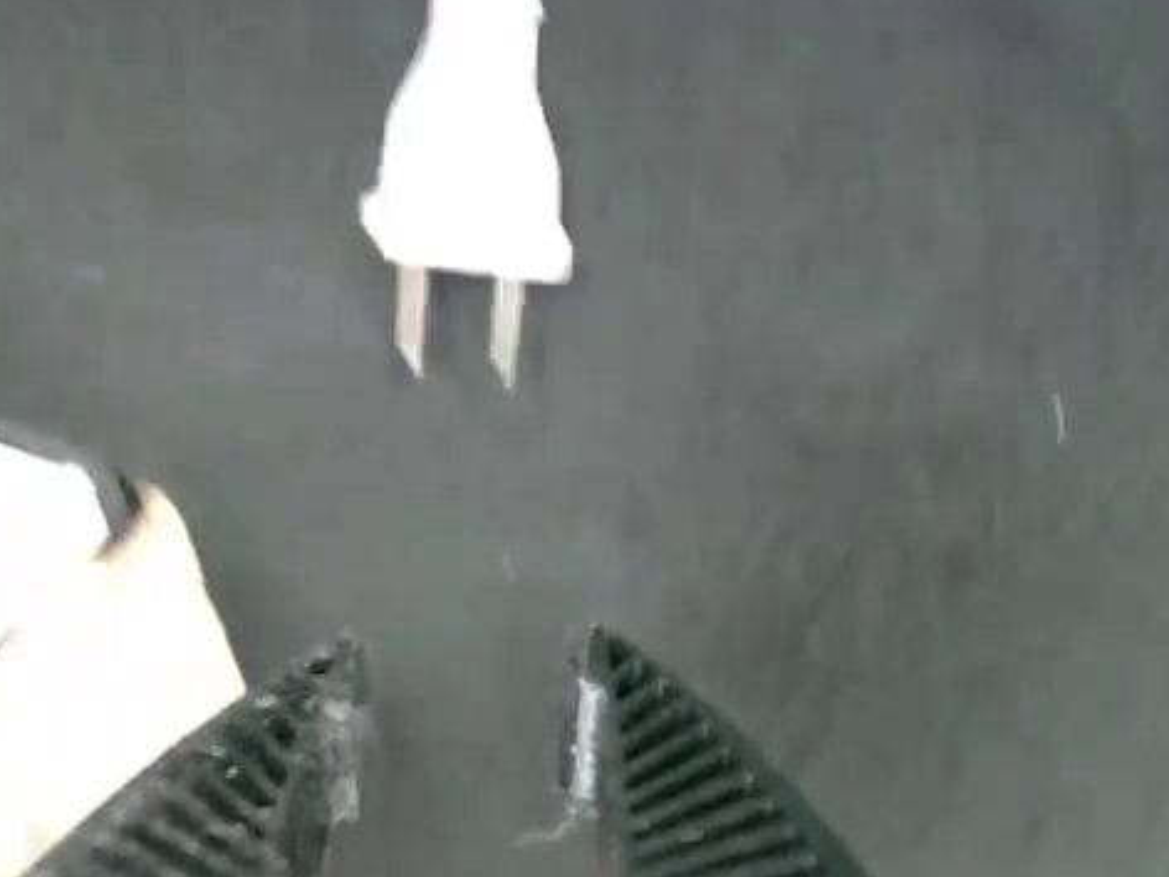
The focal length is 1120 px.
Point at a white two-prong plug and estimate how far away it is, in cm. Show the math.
Pixel: (469, 184)
Edge pixels: (378, 180), (557, 159)
Apparent span = √((557 - 378)² + (180 - 159)²) = 180 px
Actual span ≈ 2.3 cm
Depth = focal length · actual span / apparent span = 1120 · 2.3 / 180 = 14.3 cm
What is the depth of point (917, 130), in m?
0.144
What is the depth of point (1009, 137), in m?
0.145
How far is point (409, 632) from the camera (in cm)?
17.9
